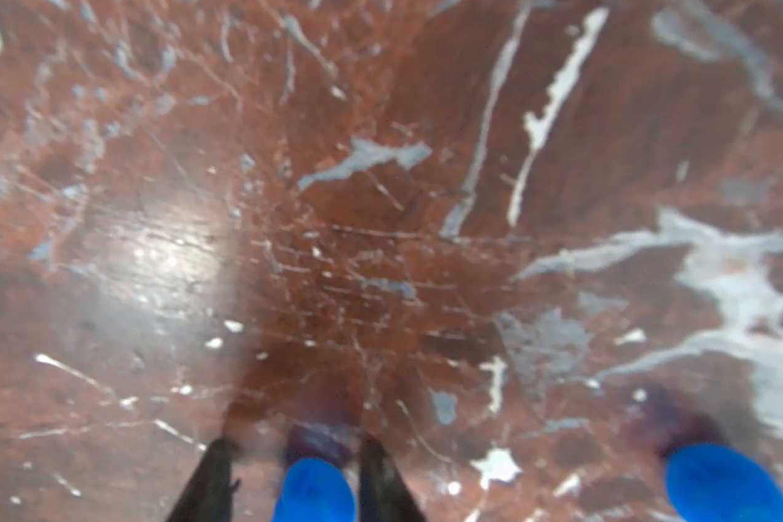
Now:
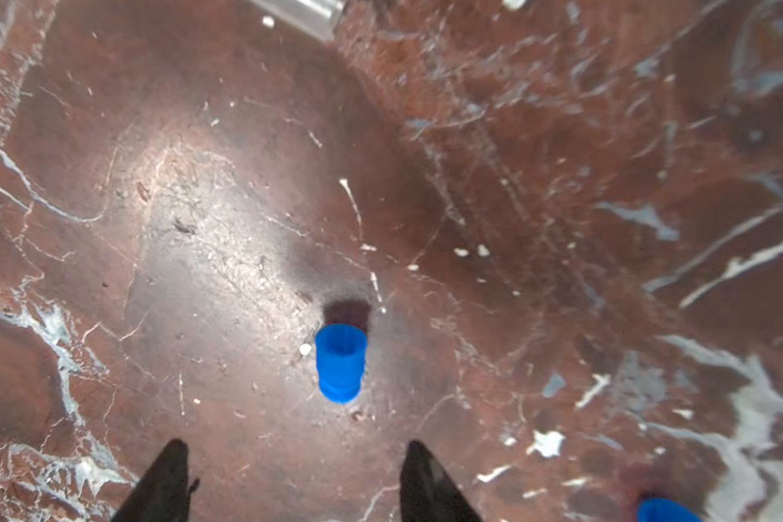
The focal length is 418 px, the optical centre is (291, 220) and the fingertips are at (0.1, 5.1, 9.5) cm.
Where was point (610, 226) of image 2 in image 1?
[337, 199]
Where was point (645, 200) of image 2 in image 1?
[348, 138]
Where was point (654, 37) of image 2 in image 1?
out of view
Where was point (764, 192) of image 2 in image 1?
[486, 3]
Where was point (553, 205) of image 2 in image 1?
[253, 226]
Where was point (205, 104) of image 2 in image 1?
out of view
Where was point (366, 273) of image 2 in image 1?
[151, 425]
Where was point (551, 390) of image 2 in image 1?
[447, 412]
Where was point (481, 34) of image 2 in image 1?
out of view
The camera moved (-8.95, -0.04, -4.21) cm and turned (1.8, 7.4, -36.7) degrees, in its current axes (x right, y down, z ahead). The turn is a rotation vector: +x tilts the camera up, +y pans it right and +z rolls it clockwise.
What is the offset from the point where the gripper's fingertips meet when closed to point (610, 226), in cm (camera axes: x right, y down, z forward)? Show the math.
Same point in image 1: (337, 199)
Lens distortion: small
Corrected for the turn = (337, 199) rotated by (-1.8, -7.4, 36.7) degrees = (286, 226)
Parallax in x = 286 − 610 = -324 px
Pixels from centre = 286 − 291 = -5 px
Depth = (focal length × move right − pixels from centre × move ahead) ÷ parallax = (418 × (-8.95) − (-5) × (-4.21)) ÷ (-324) = (-3741.1 − 21.05) ÷ (-324) = -3762.15 ÷ (-324) = 11.6 cm
Right of the camera = (x − centre x) × depth ÷ focal length = (610 − 291) × 11.6 ÷ 418 = 8.9 cm
Down from the camera = (y − centre y) × depth ÷ focal length = (226 − 220) × 11.6 ÷ 418 = 0.2 cm
From the fingertips = (right, down, depth) − fingertips = (8.9, 0.2, 11.6) − (0.1, 5.1, 9.5) = (8.8, -4.9, 2.1) cm
Would closing now pinch that exact spot? no
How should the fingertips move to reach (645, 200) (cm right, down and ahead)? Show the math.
Same point in image 1: (348, 138)
Lens distortion: small
Corrected for the turn = (348, 138) rotated by (-1.8, -7.4, 36.7) degrees = (330, 185)
Parallax in x = 330 − 645 = -315 px
Pixels from centre = 330 − 291 = 39 px
Depth = (focal length × move right − pixels from centre × move ahead) ÷ parallax = (418 × (-8.95) − 39 × (-4.21)) ÷ (-315) = (-3741.1 − (-164.19)) ÷ (-315) = -3576.91 ÷ (-315) = 11.4 cm
Right of the camera = (x − centre x) × depth ÷ focal length = (645 − 291) × 11.4 ÷ 418 = 9.7 cm
Down from the camera = (y − centre y) × depth ÷ focal length = (200 − 220) × 11.4 ÷ 418 = -0.5 cm
From the fingertips = (right, down, depth) − fingertips = (9.7, -0.5, 11.4) − (0.1, 5.1, 9.5) = (9.6, -5.6, 1.9) cm
Would closing now pinch that exact spot? no
